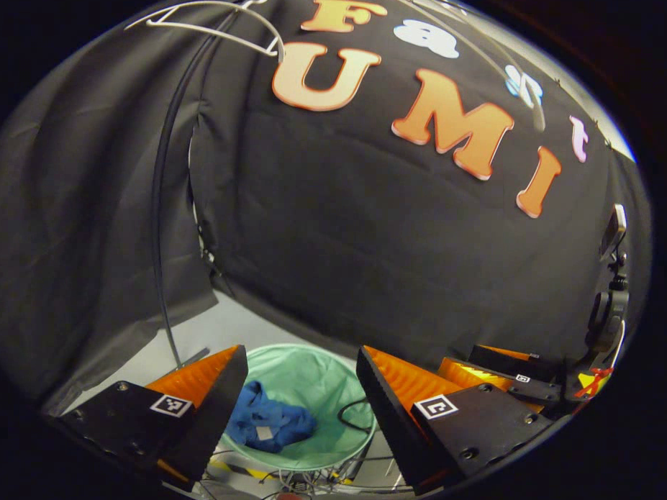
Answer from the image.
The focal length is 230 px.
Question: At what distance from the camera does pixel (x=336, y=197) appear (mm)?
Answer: 654 millimetres

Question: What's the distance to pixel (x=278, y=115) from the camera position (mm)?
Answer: 546 millimetres

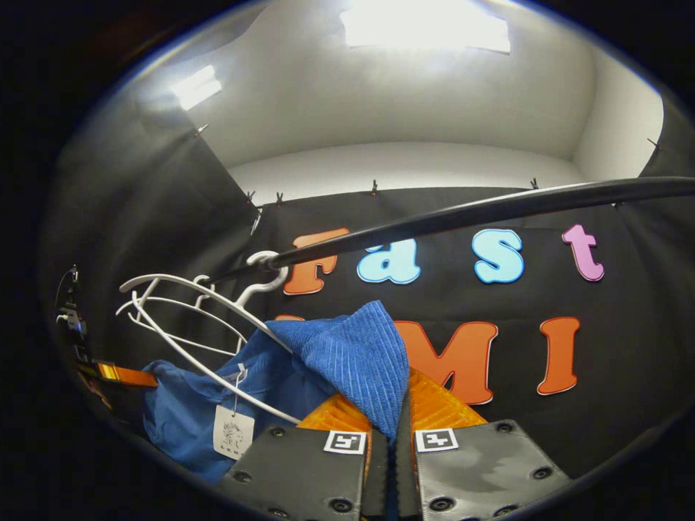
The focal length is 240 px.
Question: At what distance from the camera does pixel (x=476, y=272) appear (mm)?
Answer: 610 millimetres

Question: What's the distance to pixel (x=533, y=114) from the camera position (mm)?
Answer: 1088 millimetres

